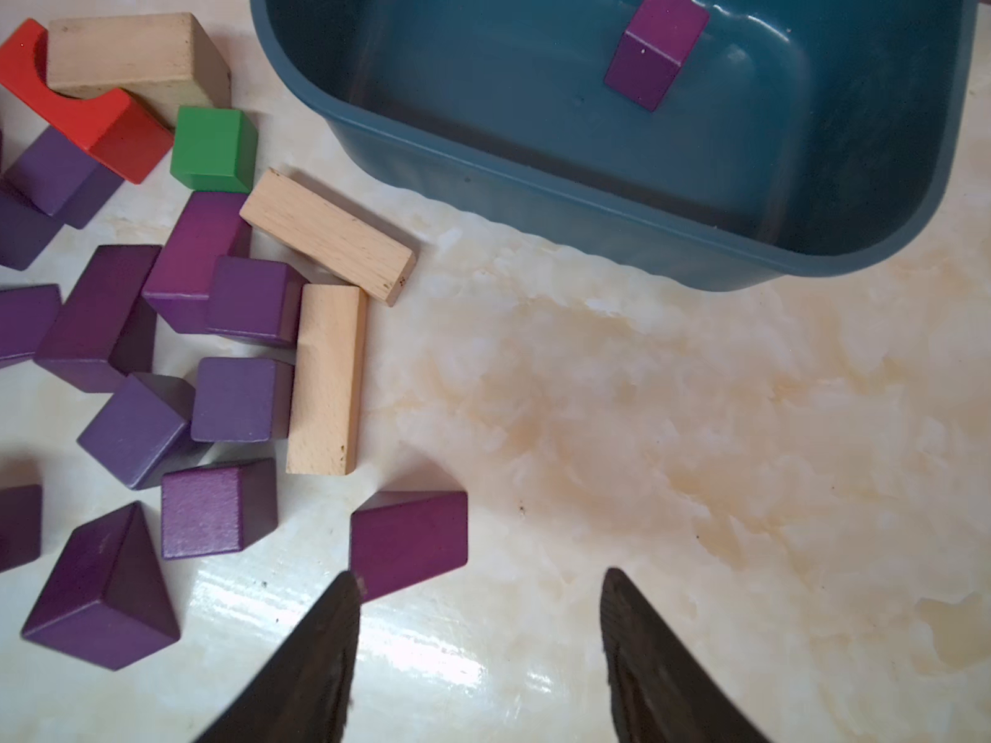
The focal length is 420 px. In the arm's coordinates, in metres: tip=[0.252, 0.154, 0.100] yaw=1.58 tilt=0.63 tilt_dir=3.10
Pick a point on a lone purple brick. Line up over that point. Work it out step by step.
Lone purple brick: pixel (409, 543)
Where the gripper would land: (471, 519)
Gap right in the picture: about -0.024 m
Gap up in the picture: about -0.005 m
Picture right, in the arm's axes = (cos(yaw), sin(yaw)) = (cos(1.58), sin(1.58)) = (-0.009, 1.000)
Picture up, in the arm's axes = (-sin(yaw), cos(yaw)) = (-1.000, -0.009)
Move = gap right * picture right + gap up * picture up = -0.024 * (-0.009, 1.000) + (-0.005) * (-1.000, -0.009) = (0.005, -0.024) m
Goal = tip + move = (0.252, 0.154) + (0.005, -0.024) = (0.257, 0.130) m
Distance to move = sqrt(0.005^2 + (-0.024)^2) = 0.025 m
Lined up before the move (within 0.02 m)? 0.025 >= 0.02, so no
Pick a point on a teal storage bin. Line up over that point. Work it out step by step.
Teal storage bin: pixel (521, 187)
Where the gripper would land: (471, 519)
Gap right in the picture: about 0.014 m
Gap up in the picture: about 0.108 m
Picture right, in the arm's axes = (cos(yaw), sin(yaw)) = (cos(1.58), sin(1.58)) = (-0.009, 1.000)
Picture up, in the arm's axes = (-sin(yaw), cos(yaw)) = (-1.000, -0.009)
Move = gap right * picture right + gap up * picture up = 0.014 * (-0.009, 1.000) + 0.108 * (-1.000, -0.009) = (-0.108, 0.013) m
Goal = tip + move = (0.252, 0.154) + (-0.108, 0.013) = (0.144, 0.167) m
Distance to move = sqrt((-0.108)^2 + 0.013^2) = 0.109 m
Lined up before the move (within 0.02 m)? 0.109 >= 0.02, so no
